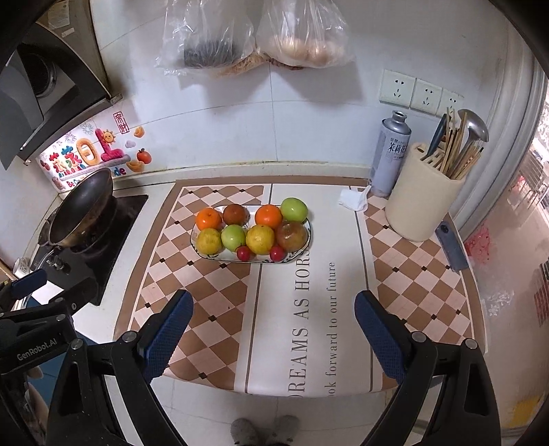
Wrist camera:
From the lens, the cream utensil holder at (x=424, y=202) is about 37.0cm away.
From the lens, the crumpled tissue at (x=353, y=199) is about 54.0cm away.
From the lens, the white oval plate at (x=206, y=256) is about 45.7cm away.
From the lens, point (x=133, y=305) is about 41.0cm away.
From the lens, the spray can at (x=391, y=153) is about 43.8cm away.
From the lens, point (x=318, y=102) is about 44.2cm away.
